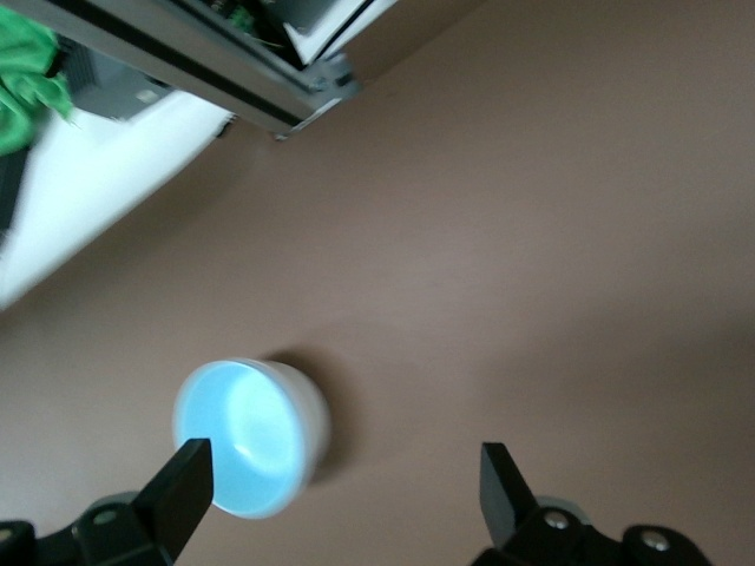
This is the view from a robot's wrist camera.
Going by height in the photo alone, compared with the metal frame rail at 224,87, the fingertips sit lower.
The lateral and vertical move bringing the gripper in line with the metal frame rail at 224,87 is 0.087 m to the left and 0.170 m up.
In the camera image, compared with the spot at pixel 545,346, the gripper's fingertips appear lower.
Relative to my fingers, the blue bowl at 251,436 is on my left.
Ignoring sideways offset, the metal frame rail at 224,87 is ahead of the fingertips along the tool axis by 0.147 m.
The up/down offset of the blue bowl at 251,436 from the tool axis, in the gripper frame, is 0.098 m down.
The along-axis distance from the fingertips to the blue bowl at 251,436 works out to 0.221 m.
